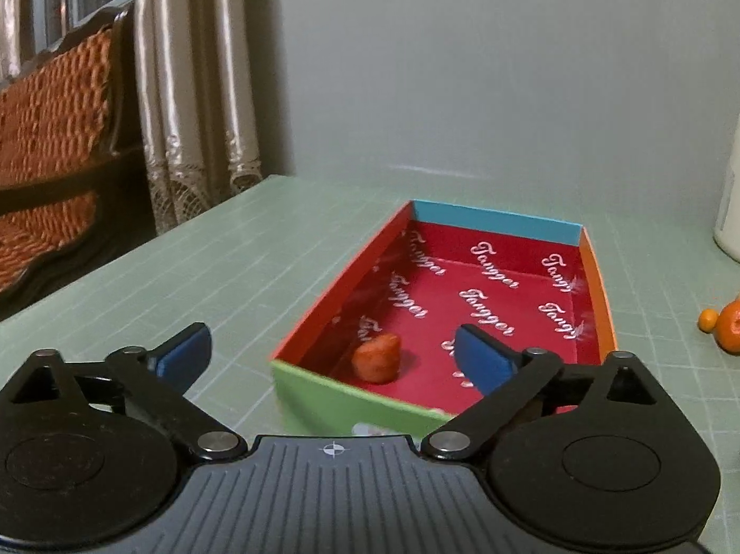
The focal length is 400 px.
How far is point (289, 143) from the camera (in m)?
0.733
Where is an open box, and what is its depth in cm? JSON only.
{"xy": [361, 401], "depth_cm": 15.9}
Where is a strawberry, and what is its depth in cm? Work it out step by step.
Location: (377, 357)
Edge pixels: (351, 358), (401, 358)
Apparent size = 401 − 351 = 50 px
Real size ≈ 3.1 cm
Depth = focal length × real size ÷ apparent size = 400 × 3.1 ÷ 50 = 24.8 cm
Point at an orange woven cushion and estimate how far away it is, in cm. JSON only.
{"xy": [44, 143], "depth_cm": 87.8}
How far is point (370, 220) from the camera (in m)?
0.481
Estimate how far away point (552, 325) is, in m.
0.273
